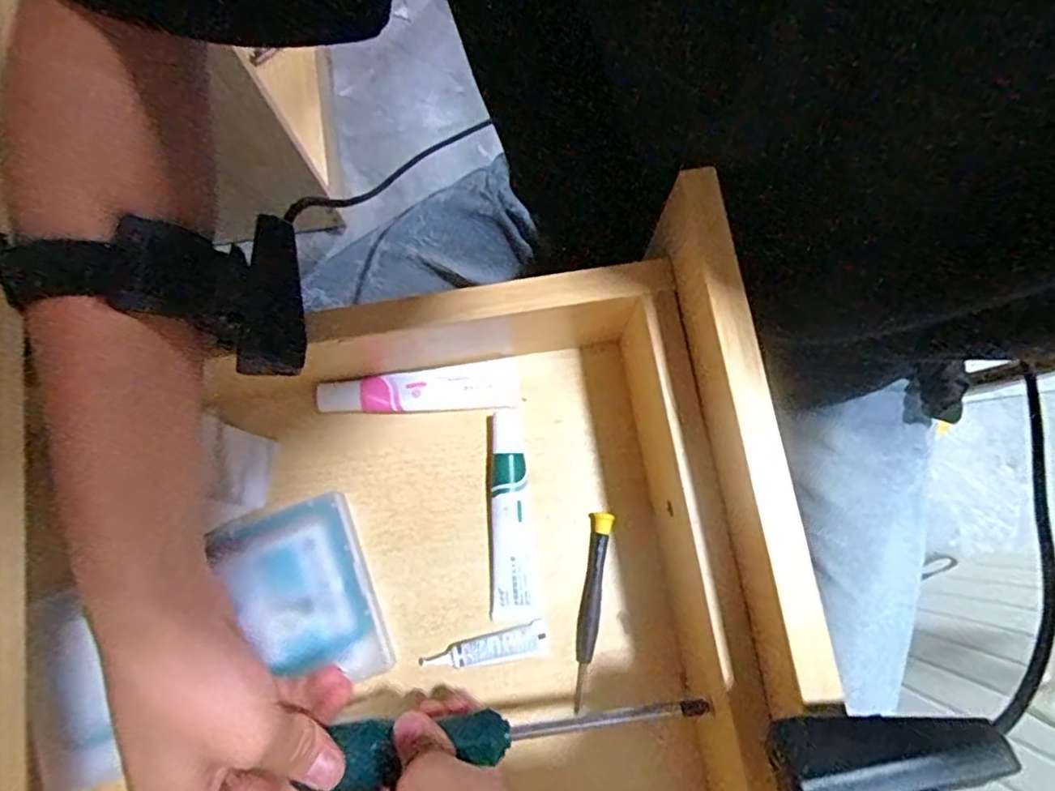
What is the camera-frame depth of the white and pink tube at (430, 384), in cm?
38.2
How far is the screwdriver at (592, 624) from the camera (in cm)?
35.9
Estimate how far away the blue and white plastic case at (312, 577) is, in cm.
36.0
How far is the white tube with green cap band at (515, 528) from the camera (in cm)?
36.8
